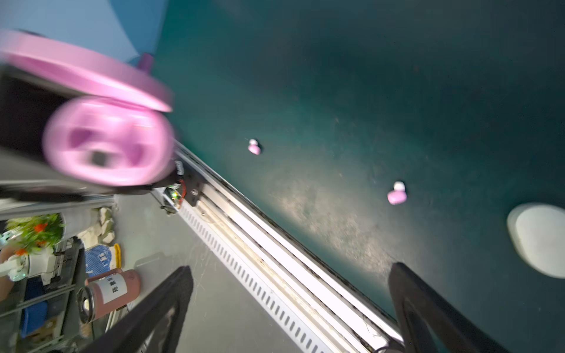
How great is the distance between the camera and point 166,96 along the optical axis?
3.65 inches

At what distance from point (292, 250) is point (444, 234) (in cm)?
21.2

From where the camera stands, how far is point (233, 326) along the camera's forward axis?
1.305ft

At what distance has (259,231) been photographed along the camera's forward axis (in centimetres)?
37.4

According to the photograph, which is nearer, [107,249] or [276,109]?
[276,109]

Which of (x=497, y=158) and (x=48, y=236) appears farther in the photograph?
(x=48, y=236)

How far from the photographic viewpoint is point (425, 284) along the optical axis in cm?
7.9

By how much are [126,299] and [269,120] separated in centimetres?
60.8

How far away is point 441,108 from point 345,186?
14.7 cm

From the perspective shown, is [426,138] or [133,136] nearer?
[133,136]

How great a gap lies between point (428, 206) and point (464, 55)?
0.173 meters

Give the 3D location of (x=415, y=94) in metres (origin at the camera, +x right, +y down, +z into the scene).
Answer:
(0.172, -0.085, 0.256)

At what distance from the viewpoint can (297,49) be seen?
1.128 ft

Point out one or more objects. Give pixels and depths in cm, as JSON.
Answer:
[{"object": "pink case", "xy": [107, 140], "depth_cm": 9.3}]

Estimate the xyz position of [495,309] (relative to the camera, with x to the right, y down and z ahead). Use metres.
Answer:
(0.230, 0.147, 0.215)

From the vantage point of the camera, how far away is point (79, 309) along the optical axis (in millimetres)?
503

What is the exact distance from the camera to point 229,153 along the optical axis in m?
0.418

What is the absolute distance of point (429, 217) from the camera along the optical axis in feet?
0.806
